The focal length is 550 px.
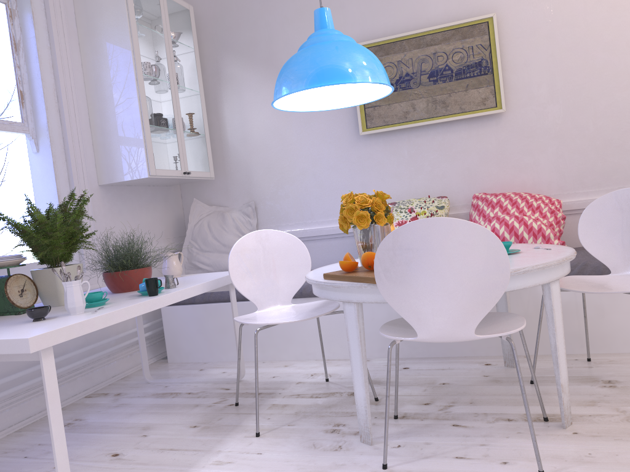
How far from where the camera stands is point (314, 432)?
2243 mm

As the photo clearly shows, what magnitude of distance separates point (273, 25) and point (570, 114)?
216cm

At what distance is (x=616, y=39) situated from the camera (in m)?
3.33

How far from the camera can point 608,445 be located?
185cm

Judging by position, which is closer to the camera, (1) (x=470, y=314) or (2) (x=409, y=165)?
(1) (x=470, y=314)

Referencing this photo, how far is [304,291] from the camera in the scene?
330cm

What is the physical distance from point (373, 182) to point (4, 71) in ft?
7.82

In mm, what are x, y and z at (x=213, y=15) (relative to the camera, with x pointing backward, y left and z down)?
(-4187, 777, -1692)

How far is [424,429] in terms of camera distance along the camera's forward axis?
2154 mm

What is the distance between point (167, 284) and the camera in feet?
8.53

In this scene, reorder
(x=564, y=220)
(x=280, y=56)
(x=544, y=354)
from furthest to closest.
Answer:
(x=280, y=56), (x=564, y=220), (x=544, y=354)

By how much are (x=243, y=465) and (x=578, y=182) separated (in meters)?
2.69

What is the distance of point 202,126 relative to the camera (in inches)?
159

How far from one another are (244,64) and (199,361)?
2.21m

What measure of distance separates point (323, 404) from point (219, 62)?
9.17ft

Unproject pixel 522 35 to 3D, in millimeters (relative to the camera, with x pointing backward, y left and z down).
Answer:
(-3496, -1331, -1283)

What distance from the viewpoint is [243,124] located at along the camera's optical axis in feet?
13.7

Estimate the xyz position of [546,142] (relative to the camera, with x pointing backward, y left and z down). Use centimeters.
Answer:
(-350, -149, -60)

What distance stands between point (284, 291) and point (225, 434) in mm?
764

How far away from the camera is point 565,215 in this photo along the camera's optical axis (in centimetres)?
350

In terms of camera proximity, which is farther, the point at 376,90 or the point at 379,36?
the point at 379,36

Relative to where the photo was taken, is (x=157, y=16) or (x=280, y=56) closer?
(x=157, y=16)

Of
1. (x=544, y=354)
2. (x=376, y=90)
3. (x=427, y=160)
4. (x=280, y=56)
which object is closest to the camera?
(x=376, y=90)
